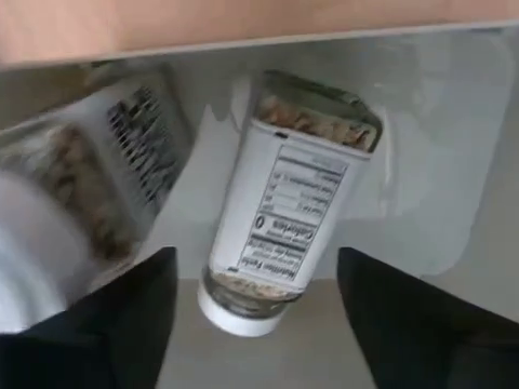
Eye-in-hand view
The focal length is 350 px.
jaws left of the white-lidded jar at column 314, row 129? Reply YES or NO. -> YES
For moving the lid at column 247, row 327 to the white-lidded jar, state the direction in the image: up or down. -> Up
